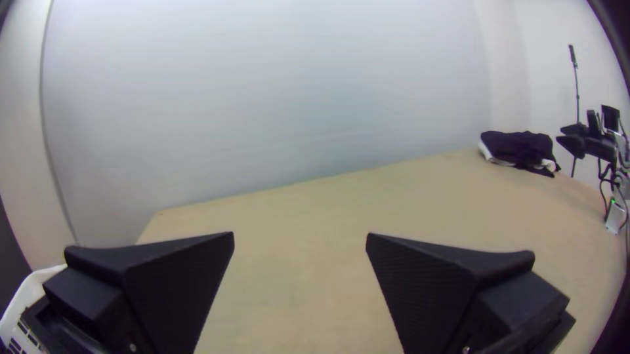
Relative to the camera, pixel column 295, row 228 sits at a depth of 34.5 centimeters.
The camera is separated from pixel column 334, row 273 by 24.7 centimeters.
A string stretched from pixel column 264, row 56 to pixel column 258, row 192 would measure 33.9 centimeters.
From the lens, pixel column 206, row 196 is about 56.7 centimeters away.
